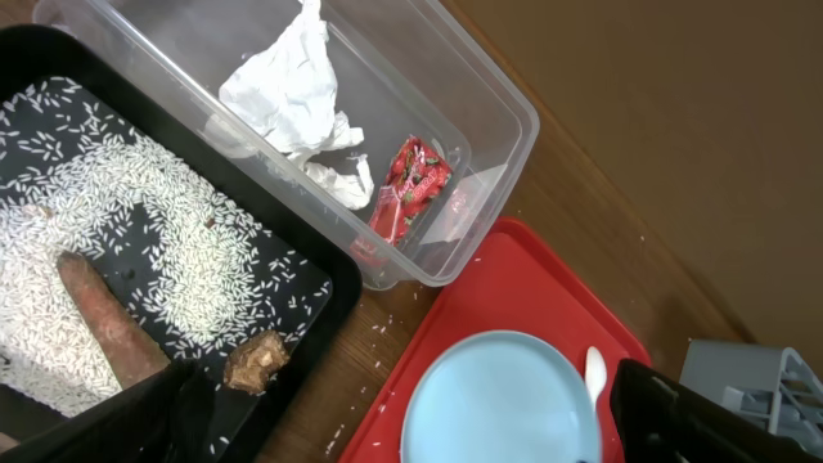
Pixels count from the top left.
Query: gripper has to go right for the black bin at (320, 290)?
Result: no
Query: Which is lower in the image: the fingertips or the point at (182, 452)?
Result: The point at (182, 452) is lower in the image.
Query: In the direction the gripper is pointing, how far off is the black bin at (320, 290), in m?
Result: 0.21 m from the fingertips.
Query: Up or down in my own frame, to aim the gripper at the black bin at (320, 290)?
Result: Shift down.
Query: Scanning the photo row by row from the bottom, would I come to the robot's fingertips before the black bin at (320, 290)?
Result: Yes.
